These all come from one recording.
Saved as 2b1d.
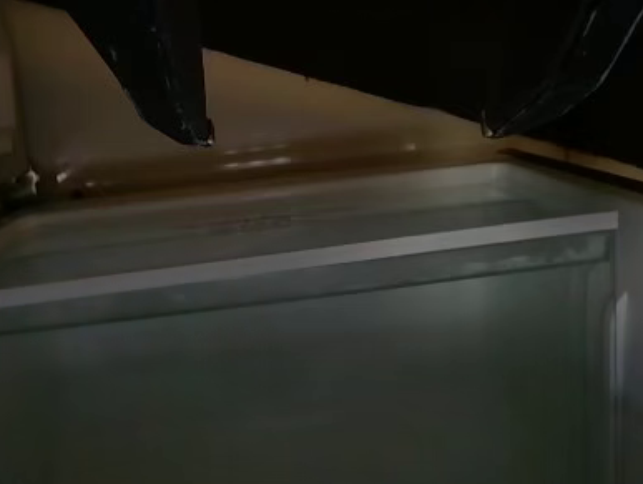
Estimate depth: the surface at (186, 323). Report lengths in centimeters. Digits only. 42.9
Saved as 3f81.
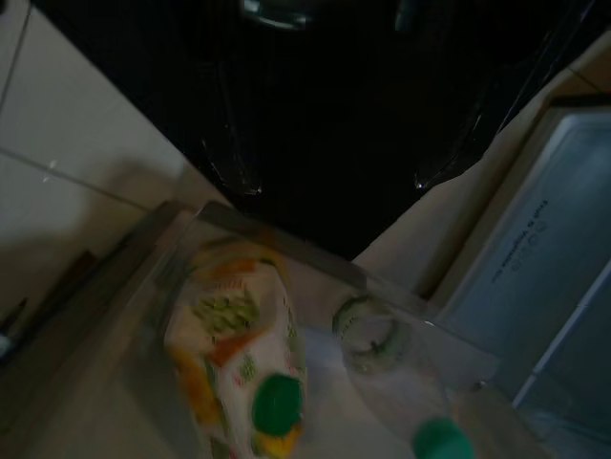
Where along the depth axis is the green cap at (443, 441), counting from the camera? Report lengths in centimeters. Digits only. 17.3
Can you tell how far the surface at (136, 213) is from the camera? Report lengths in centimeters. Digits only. 68.9
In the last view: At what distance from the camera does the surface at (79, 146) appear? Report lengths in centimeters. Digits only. 64.4
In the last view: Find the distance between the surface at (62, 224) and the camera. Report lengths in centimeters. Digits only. 67.6
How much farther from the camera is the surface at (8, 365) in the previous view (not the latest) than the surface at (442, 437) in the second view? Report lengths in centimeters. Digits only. 24.3
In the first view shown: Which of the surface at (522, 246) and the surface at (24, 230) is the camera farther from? surface at (24, 230)
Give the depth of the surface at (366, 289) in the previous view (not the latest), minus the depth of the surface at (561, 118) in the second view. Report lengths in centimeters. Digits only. -26.1
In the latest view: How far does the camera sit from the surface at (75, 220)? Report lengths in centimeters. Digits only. 67.8
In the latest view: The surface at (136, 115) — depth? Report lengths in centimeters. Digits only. 64.3
